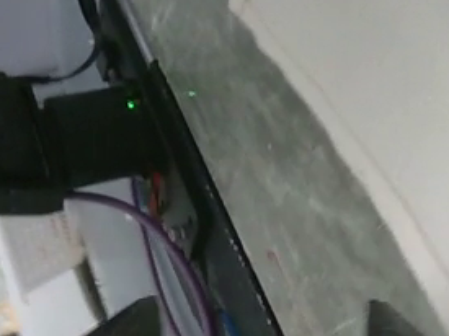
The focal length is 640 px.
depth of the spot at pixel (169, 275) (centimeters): 51
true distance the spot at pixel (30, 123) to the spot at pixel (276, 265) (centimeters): 18
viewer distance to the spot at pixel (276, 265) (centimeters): 32
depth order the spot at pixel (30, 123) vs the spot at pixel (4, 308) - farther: spot at pixel (4, 308)
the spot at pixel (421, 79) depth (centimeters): 18
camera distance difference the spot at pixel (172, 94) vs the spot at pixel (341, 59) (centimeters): 20
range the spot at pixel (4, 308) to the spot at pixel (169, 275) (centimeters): 233
